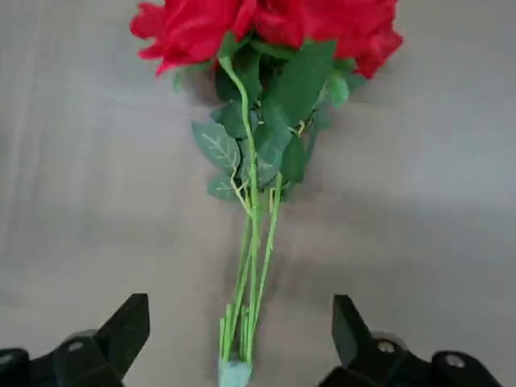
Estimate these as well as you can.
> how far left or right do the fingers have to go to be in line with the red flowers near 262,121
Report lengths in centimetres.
0.9 centimetres to the right.
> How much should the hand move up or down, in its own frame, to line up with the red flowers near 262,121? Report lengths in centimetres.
9.9 centimetres up.
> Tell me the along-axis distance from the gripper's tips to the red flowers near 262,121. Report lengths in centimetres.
10.6 centimetres.
